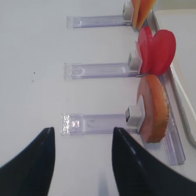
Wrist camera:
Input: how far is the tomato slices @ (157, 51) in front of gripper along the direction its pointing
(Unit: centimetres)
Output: 24.0 cm
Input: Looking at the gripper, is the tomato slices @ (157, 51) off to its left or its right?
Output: Right
